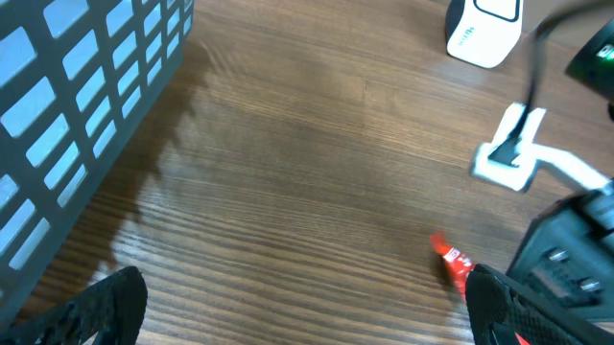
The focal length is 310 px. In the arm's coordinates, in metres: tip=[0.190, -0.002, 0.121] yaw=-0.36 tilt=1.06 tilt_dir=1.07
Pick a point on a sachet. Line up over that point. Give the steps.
Sachet: at (451, 261)
Spot straight below the gripper: (256, 335)
Gap right in the image ≈ 0.154 m
Gap up in the image ≈ 0.058 m
Image right, in the arm's axes = (cos(yaw), sin(yaw)) = (cos(-0.36), sin(-0.36)) = (0.936, -0.352)
Image up, in the arm's axes = (-sin(yaw), cos(yaw)) = (0.352, 0.936)
Move = gap right × image right + gap up × image up = 0.154 × (0.936, -0.352) + 0.058 × (0.352, 0.936) = (0.165, 0.000) m
New position = tip + move = (0.190, -0.002) + (0.165, 0.000) = (0.355, -0.002) m
Length of the move = √(0.165² + 0.000²) = 0.165 m
Already lined up (within 0.02 m)? 0.165 ≥ 0.02, so no
